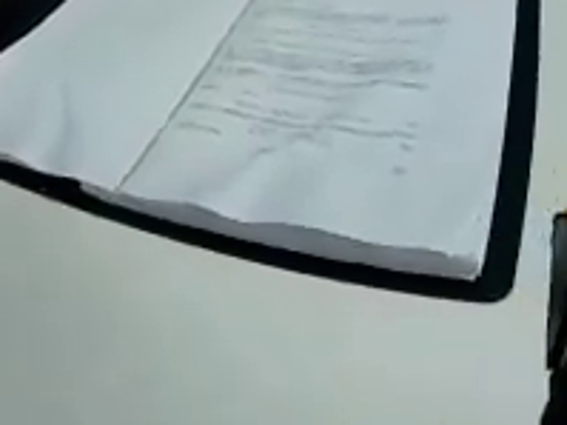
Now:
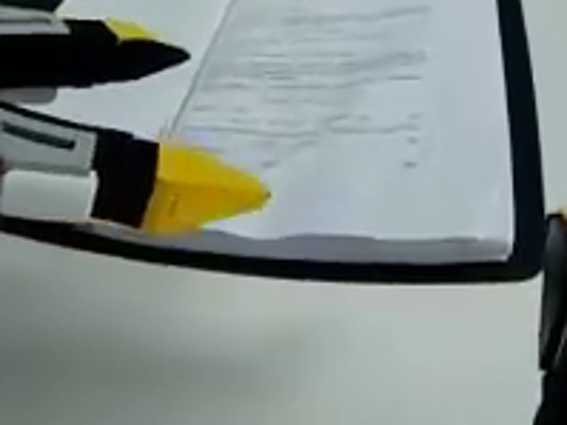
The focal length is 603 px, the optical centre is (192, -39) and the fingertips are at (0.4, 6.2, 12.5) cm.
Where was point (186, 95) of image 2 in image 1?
[199, 73]
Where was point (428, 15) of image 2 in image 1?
[444, 27]
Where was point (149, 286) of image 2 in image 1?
[145, 256]
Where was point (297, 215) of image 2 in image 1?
[286, 205]
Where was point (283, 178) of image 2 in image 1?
[277, 166]
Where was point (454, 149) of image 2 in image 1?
[444, 161]
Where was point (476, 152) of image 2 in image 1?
[465, 168]
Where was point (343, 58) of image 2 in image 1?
[354, 58]
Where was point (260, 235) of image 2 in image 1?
[249, 219]
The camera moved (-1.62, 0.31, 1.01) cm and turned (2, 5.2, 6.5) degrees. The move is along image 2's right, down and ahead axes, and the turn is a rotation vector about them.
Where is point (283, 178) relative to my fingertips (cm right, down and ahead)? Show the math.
Same point in image 1: (277, 166)
Lens distortion: large, but it has little effect on this depth
Without the rotation = (277, 166) rotated by (-2, -5.2, -6.5) degrees = (246, 180)
Disparity in x = 246 - 283 = -37 px
Pixels from centre = 246 - 192 = 54 px
Depth = (focal length * move right - pixels from centre * move ahead) / disparity = (603 * (-1.62) - 54 * 1.01) / (-37) = (-976.86 - 54.54) / (-37) = -1031.4 / (-37) = 27.9 cm
Right of the camera ≈ 4.4 cm
Down from the camera ≈ 10.5 cm
From the fingertips = (right, down, depth) - fingertips = (4.4, 10.5, 27.9) - (0.4, 6.2, 12.5) = (4.0, 4.3, 15.4) cm
Would the fingertips close on that exact spot? no
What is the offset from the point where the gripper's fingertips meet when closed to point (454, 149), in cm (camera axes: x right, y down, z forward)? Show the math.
Same point in image 1: (444, 161)
Lens distortion: large, but it has little effect on this depth
Without the rotation = (444, 161) rotated by (-2, -5.2, -6.5) degrees = (406, 151)
Disparity in x = 406 - 454 = -48 px
Pixels from centre = 406 - 192 = 214 px
Depth = (focal length * move right - pixels from centre * move ahead) / disparity = (603 * (-1.62) - 214 * 1.01) / (-48) = (-976.86 - 216.14) / (-48) = -1193 / (-48) = 24.9 cm
Right of the camera ≈ 12.0 cm
Down from the camera ≈ 8.6 cm
From the fingertips = (right, down, depth) - fingertips = (12.0, 8.6, 24.9) - (0.4, 6.2, 12.5) = (11.6, 2.4, 12.4) cm
Would the fingertips close on that exact spot? no
